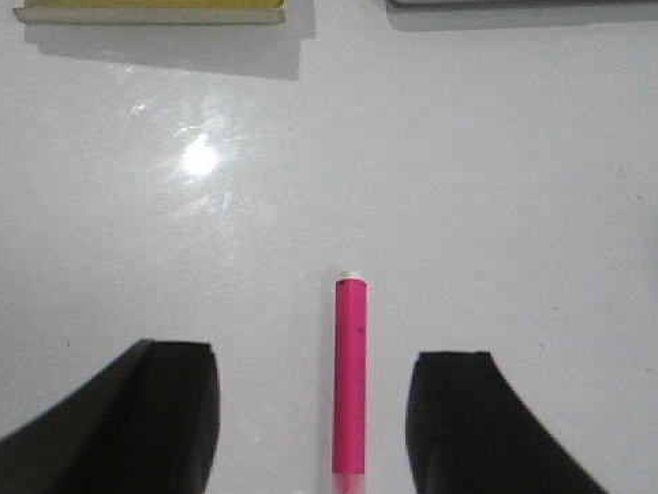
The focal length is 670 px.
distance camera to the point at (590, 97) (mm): 399
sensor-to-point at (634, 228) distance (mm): 373
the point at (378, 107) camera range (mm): 388
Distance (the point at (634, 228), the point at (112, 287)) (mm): 282
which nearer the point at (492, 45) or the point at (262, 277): point at (262, 277)
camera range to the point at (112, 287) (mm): 342
